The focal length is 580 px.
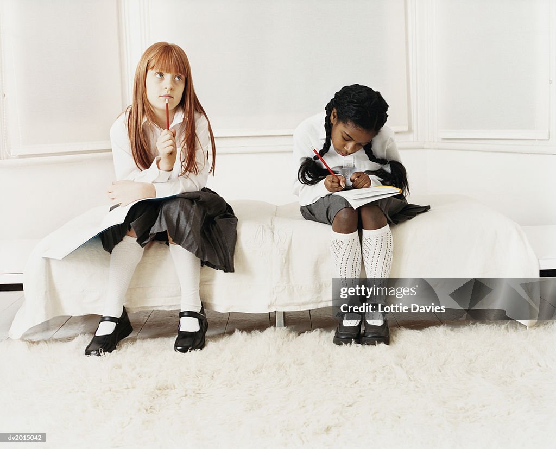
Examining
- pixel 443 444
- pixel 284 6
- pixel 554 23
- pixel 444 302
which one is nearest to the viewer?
pixel 443 444

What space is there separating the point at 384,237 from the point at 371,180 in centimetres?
23

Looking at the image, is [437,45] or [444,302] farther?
[437,45]

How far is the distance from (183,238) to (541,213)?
163cm

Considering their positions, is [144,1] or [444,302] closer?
[444,302]

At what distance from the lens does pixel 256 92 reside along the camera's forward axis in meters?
2.84

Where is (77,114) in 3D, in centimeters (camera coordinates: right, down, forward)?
(-92, -51, 269)

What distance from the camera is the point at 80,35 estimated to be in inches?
105

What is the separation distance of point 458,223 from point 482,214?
104 mm

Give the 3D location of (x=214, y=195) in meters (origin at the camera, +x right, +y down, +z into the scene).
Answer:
(-0.20, -0.09, 1.87)

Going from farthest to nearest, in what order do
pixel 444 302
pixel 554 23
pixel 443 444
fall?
pixel 554 23, pixel 444 302, pixel 443 444

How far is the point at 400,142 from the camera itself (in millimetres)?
2914

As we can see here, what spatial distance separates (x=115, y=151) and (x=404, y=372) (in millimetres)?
1130

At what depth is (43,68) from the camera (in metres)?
2.57

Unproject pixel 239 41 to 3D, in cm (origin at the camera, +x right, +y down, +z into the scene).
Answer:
(-19, -88, 281)

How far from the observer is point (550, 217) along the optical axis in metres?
2.51

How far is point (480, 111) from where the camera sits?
2.69 meters

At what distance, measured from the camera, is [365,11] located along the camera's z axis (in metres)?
2.81

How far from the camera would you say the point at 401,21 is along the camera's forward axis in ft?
9.35

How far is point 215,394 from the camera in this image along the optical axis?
144cm

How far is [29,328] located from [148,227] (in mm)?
509

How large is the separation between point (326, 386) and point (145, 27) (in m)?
2.05

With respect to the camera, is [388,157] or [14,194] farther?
[14,194]
